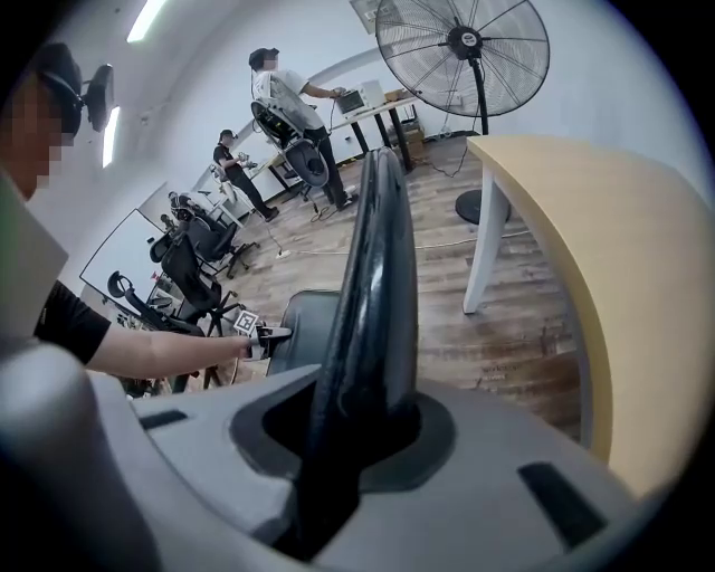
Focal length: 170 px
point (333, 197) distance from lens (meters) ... 1.70
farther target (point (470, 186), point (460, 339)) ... point (470, 186)
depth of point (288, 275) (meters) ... 1.61
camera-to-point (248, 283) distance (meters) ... 1.92
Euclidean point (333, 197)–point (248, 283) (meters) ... 1.44
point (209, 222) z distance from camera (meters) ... 1.99
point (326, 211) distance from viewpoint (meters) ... 1.95
